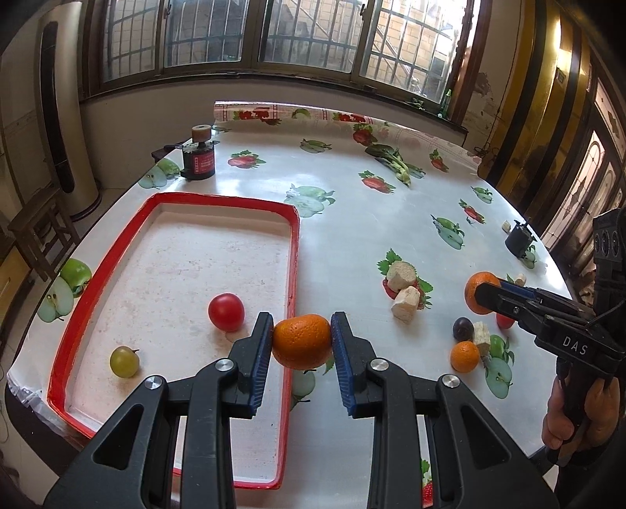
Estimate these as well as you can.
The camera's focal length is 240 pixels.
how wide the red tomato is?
Maybe 32 mm.
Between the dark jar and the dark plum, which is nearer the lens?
The dark plum, by the look of it.
